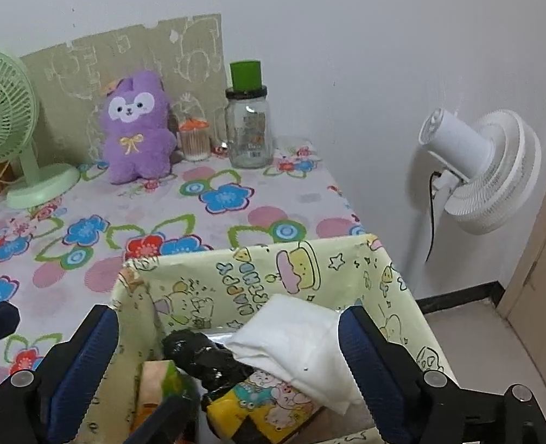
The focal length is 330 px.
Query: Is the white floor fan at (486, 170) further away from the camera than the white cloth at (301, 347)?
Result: yes
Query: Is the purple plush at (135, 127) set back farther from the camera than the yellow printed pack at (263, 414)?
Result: yes
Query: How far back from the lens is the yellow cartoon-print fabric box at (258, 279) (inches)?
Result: around 9.9 in
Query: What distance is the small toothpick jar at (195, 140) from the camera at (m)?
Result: around 0.609 m
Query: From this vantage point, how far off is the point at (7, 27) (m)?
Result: around 0.459 m
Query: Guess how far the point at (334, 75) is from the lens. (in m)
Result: around 0.658 m
